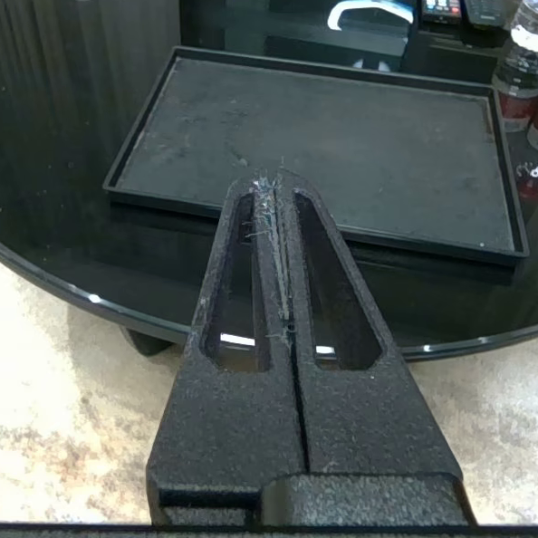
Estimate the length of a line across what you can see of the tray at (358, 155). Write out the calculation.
Physical size ≈ 36.8 cm
Endpoints: (134, 123), (512, 177)
Size in pixels = √((512 - 134)² + (177 - 123)²) = 382 px
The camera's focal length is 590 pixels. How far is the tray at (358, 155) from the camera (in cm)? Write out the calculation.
Distance = focal length · physical size / size in pixels = 590 · 36.8 / 382 = 56.8 cm
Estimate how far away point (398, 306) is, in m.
0.453
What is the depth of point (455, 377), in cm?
90.6
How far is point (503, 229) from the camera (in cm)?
50.9
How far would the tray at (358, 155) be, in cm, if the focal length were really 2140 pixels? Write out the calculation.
Distance = focal length · physical size / size in pixels = 2140 · 36.8 / 382 = 206.2 cm
